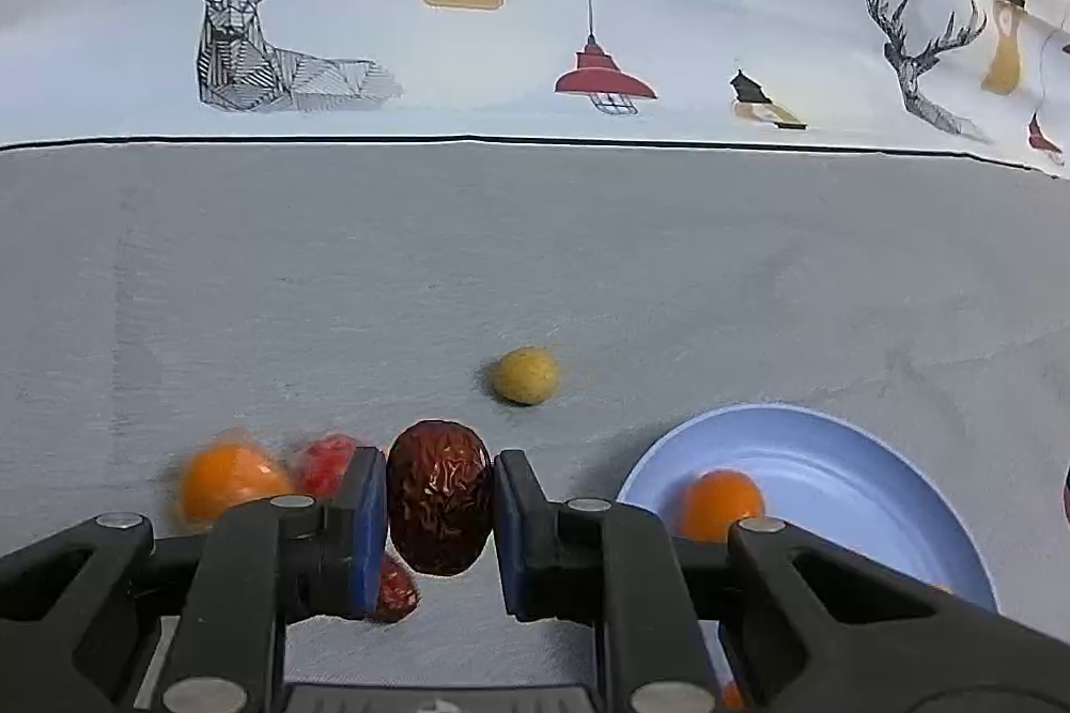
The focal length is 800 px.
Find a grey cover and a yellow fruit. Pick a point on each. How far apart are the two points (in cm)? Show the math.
Grey cover: at (41, 290), depth ~ 32.8 cm
Yellow fruit: at (524, 375), depth ~ 34.3 cm
Gap across the image ~ 22.0 cm
Depth gap = 34.3 - 32.8 = 1.5 cm
Distance = sqrt(gap across the image**2 + depth gap**2) = sqrt(22.0**2 + 1.5**2) = 22.1 cm
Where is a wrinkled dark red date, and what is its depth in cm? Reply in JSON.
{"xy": [438, 495], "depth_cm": 13.9}
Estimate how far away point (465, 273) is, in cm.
39.7
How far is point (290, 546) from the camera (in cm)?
10.1
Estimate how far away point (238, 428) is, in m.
0.31
